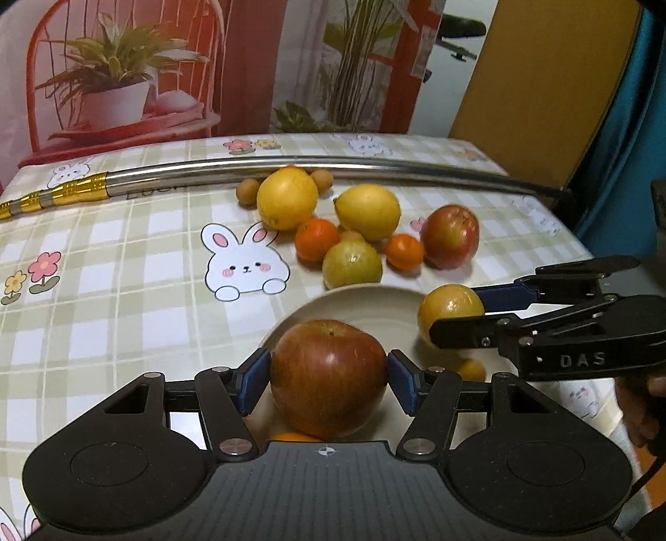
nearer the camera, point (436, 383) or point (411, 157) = Point (436, 383)
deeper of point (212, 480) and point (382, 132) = Point (382, 132)
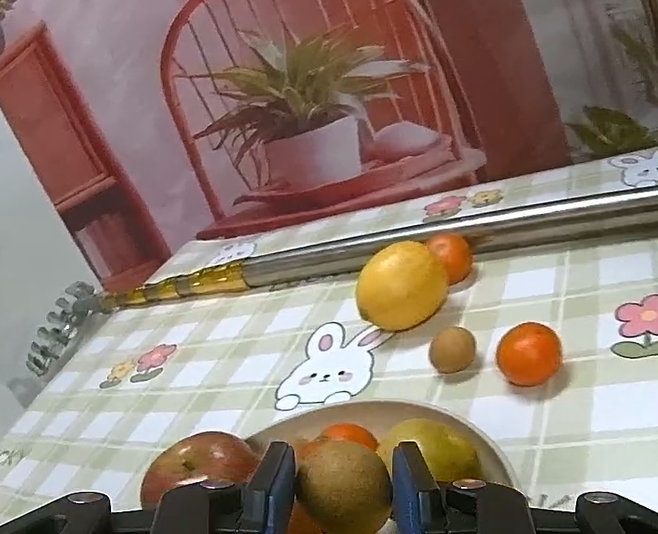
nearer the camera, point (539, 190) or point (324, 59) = Point (539, 190)
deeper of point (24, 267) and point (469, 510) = Point (24, 267)
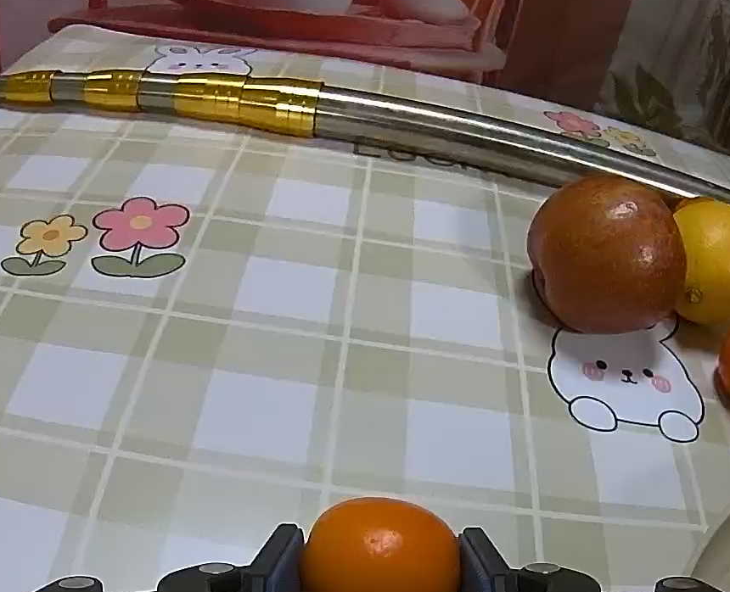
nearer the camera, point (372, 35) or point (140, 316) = Point (140, 316)
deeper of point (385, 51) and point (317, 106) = Point (385, 51)
